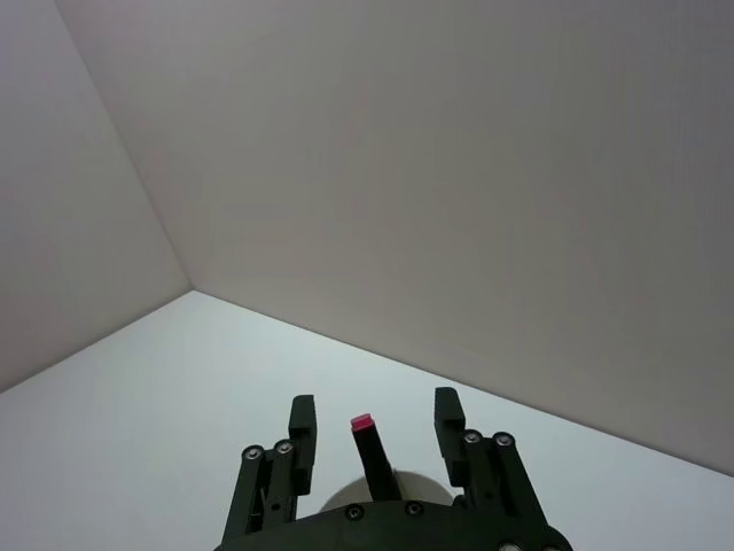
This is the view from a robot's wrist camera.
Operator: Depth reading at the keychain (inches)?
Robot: Not in the image
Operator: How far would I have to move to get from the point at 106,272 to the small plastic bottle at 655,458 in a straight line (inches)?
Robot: Not in this picture
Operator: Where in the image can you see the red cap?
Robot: 361,423
